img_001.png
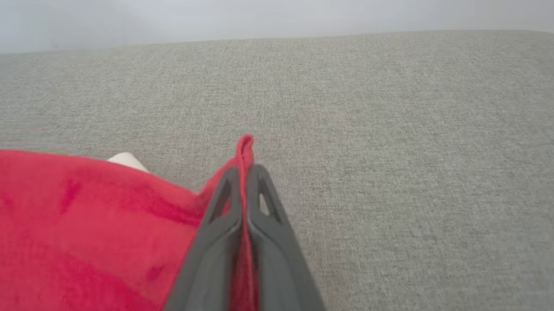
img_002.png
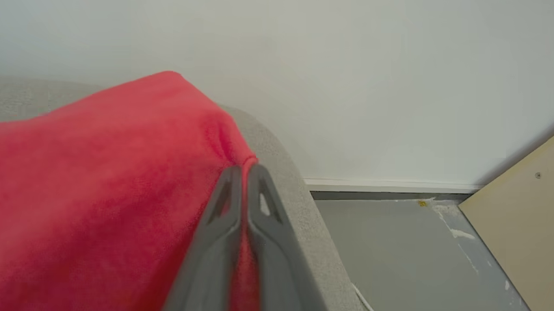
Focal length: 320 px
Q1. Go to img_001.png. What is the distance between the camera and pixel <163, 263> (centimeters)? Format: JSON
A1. {"result_cm": 11.9}

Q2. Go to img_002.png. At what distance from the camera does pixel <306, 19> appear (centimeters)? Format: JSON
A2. {"result_cm": 34.9}

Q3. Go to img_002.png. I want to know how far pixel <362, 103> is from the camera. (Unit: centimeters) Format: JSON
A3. {"result_cm": 45.6}

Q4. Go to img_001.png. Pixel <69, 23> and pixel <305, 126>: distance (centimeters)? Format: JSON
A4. {"result_cm": 38.7}

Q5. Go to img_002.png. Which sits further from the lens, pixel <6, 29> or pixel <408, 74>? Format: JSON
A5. {"result": "pixel <408, 74>"}

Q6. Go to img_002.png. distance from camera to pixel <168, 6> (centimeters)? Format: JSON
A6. {"result_cm": 30.3}

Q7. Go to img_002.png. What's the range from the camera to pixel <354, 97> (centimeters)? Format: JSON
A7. {"result_cm": 44.5}

